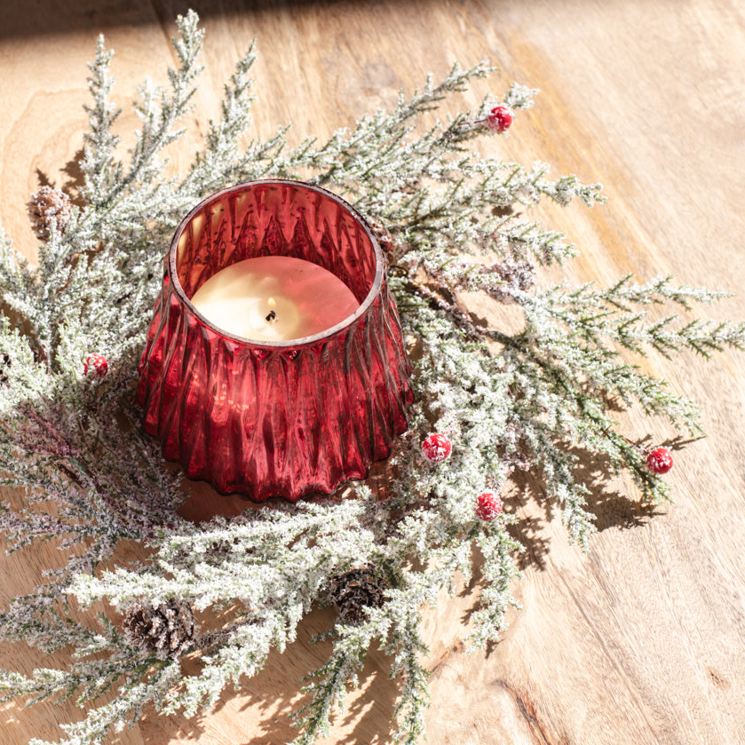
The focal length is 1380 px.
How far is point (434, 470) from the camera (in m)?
0.59
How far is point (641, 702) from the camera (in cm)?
58.6
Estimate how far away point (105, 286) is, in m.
0.62
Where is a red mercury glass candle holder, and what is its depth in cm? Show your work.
Location: (279, 382)
Edges: (271, 179), (276, 496)
Span in pixels = √((276 - 271)² + (496 - 179)²) = 317 px
Real span ≈ 13.0 cm
Distance from the camera = focal length × real span / span in pixels = 1380 × 13.0 / 317 = 56.6 cm
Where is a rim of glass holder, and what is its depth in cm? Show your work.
Location: (299, 341)
Edges: (168, 253), (384, 275)
Span in pixels = √((384 - 168)² + (275 - 253)²) = 217 px
Real span ≈ 8.4 cm
Distance from the camera = focal length × real span / span in pixels = 1380 × 8.4 / 217 = 53.4 cm
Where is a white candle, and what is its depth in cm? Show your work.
Location: (273, 298)
Edges: (192, 298), (355, 298)
Span in pixels = 355 - 192 = 163 px
Real span ≈ 6.9 cm
Distance from the camera = focal length × real span / span in pixels = 1380 × 6.9 / 163 = 58.4 cm
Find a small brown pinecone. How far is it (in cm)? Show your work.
Location: (160, 627)
Edges: (122, 627), (195, 628)
Span in pixels = √((195 - 122)² + (628 - 627)²) = 73 px
Real span ≈ 3.0 cm
Distance from the camera = focal length × real span / span in pixels = 1380 × 3.0 / 73 = 56.7 cm
